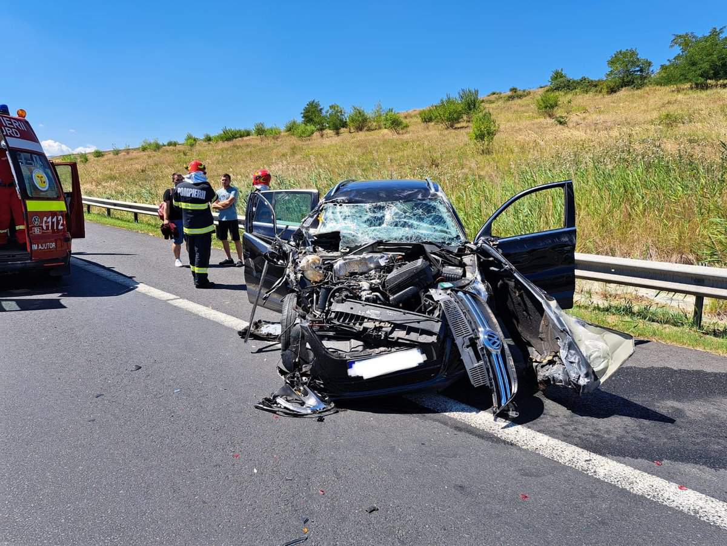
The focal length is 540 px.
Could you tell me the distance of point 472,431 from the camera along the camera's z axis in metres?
3.47

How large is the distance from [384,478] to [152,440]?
154cm

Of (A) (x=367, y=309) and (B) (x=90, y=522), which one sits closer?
(B) (x=90, y=522)

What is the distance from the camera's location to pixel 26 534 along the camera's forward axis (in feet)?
8.35

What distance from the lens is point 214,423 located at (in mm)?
3666

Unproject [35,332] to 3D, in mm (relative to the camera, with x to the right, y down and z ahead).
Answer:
(-3558, 647, 5887)

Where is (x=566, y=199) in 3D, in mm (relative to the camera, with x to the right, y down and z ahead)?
(1906, -685, 5090)

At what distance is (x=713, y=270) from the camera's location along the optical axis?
17.2 ft

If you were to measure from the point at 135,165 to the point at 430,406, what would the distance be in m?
45.9

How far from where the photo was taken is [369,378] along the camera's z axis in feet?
11.9

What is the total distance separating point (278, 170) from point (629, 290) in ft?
47.1

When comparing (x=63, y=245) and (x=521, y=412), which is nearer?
(x=521, y=412)

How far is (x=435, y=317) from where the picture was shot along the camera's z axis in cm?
374

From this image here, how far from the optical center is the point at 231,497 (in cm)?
282

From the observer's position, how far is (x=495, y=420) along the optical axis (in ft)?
11.8

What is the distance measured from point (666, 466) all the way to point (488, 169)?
11.4 metres

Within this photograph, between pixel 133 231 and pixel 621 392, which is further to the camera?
pixel 133 231

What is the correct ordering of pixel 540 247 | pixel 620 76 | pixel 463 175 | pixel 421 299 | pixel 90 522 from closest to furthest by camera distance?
pixel 90 522, pixel 421 299, pixel 540 247, pixel 463 175, pixel 620 76

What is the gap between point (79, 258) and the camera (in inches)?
423

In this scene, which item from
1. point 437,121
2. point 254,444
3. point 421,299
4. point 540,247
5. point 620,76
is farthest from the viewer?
point 620,76

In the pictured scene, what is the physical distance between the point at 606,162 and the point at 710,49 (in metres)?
41.8

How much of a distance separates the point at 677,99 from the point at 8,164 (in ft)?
105

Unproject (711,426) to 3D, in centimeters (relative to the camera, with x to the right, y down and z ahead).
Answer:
(222, 98, 347)
